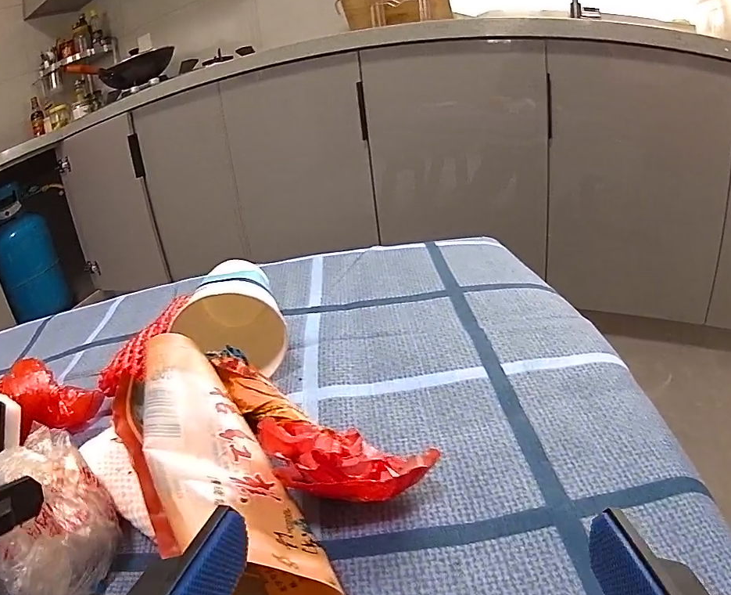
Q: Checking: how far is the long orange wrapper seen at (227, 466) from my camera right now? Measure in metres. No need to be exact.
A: 0.18 m.
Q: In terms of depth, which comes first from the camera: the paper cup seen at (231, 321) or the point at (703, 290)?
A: The paper cup seen at (231, 321).
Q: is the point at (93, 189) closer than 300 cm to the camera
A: Yes.
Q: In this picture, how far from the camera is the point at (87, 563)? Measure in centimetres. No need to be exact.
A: 16 cm.
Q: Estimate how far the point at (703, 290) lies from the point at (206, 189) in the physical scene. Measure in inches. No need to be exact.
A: 54 in.
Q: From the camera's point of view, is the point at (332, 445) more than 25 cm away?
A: No.
